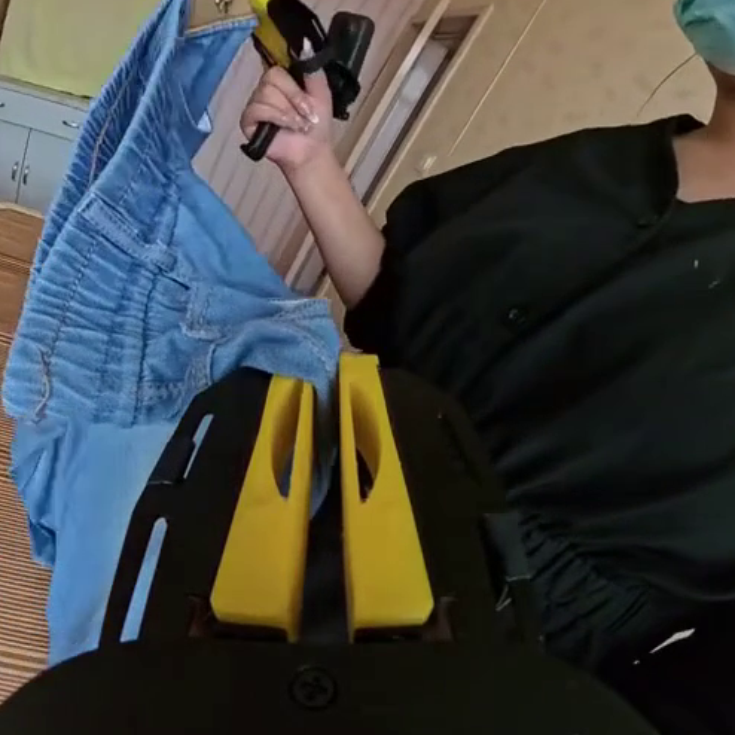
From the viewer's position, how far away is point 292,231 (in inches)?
117.76

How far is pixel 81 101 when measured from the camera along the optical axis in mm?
1773

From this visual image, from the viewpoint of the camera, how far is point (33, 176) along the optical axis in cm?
180.9

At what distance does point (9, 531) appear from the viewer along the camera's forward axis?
0.49 metres

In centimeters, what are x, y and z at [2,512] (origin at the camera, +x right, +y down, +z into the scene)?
(-60.3, 24.7, 50.3)

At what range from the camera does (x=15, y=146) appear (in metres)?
1.68

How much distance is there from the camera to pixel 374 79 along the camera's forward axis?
266.1 cm

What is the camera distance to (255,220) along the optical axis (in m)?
2.86

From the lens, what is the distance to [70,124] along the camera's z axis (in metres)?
1.76

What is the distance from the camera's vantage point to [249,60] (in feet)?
7.35
